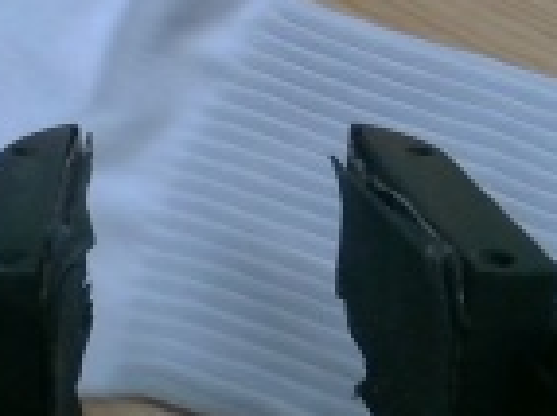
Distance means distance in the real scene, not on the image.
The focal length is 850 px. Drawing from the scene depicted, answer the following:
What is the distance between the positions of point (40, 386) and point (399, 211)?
0.04 metres

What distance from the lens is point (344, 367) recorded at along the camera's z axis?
0.443 ft

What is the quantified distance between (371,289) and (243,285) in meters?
0.05

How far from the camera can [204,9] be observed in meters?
0.16

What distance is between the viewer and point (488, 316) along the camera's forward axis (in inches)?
2.95

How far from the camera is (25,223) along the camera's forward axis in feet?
0.25

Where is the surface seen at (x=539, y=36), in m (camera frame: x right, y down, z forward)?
(0.046, -0.031, 0.159)

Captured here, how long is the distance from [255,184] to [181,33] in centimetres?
3.3

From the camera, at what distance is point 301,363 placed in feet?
0.44

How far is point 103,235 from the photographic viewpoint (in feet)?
0.46

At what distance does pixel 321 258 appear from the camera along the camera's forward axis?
0.14 meters

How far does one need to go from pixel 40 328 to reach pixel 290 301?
7.0 centimetres

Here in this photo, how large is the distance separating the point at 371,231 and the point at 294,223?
5.2 cm

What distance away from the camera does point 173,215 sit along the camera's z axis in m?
0.14

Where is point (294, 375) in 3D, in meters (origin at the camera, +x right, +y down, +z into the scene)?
(0.002, 0.025, 0.134)

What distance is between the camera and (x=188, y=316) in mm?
135

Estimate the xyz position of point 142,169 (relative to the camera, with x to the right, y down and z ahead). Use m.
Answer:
(-0.024, -0.007, 0.144)
